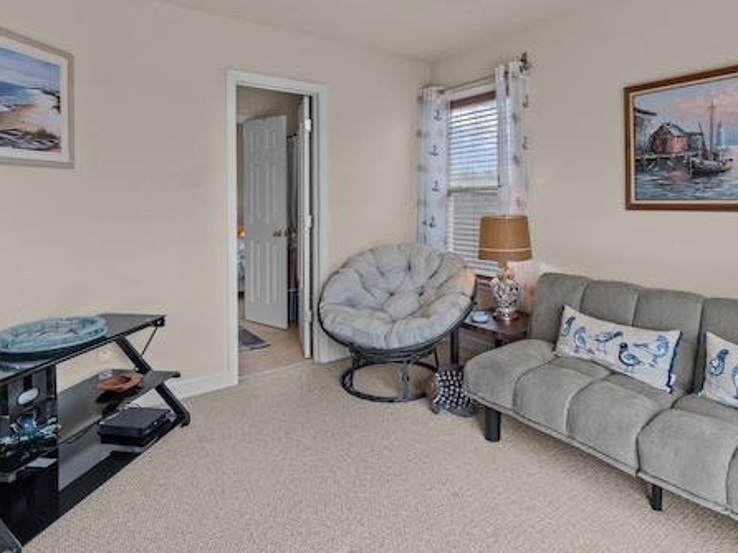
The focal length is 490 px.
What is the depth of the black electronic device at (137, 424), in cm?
258.6
